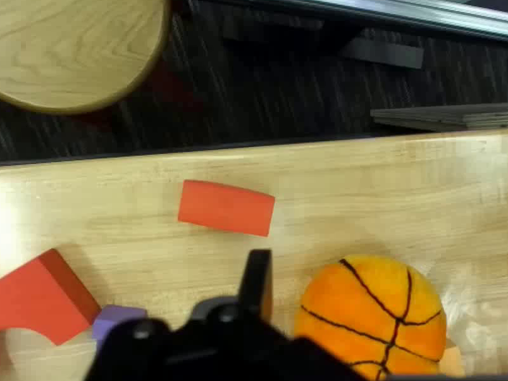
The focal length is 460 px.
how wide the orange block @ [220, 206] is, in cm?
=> Approximately 4.1cm.
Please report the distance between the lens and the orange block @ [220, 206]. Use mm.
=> Approximately 420mm.
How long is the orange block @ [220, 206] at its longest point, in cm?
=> Approximately 8.2cm.
